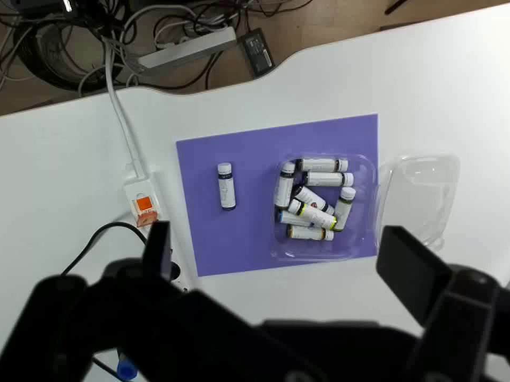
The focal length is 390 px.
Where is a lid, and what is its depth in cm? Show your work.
Pixel: (418, 178)
Opposite edges: (377, 197), (452, 203)
Size in the image = √((452 − 377)² + (203 − 197)²) = 75 px
Physical size ≈ 13.1 cm
Distance = focal length × physical size ÷ size in the image = 390 × 13.1 ÷ 75 = 68.1 cm
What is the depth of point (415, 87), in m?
0.61
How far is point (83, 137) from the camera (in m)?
0.63
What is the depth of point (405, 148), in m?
0.64
